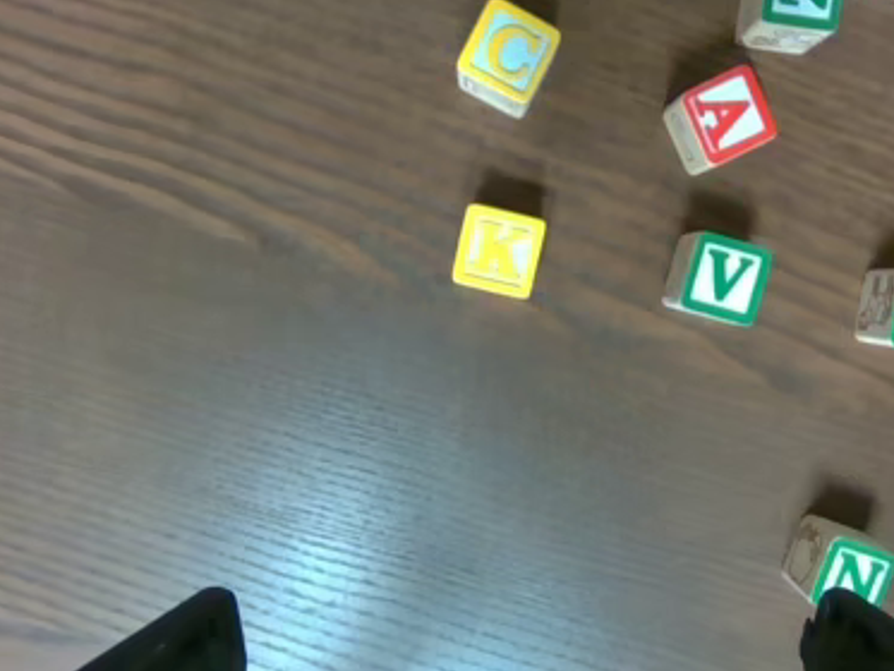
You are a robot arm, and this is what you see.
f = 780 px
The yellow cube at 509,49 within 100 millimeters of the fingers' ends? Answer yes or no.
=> no
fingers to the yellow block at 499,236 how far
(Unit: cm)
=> 21.1
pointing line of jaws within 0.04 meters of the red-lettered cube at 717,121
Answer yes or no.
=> no
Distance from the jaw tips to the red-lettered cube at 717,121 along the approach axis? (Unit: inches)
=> 9.0
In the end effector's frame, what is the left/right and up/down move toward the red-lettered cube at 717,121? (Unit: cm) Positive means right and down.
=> 7.4, -2.5
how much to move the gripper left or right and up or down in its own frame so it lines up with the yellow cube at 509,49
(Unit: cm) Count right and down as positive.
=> -0.3, -4.9
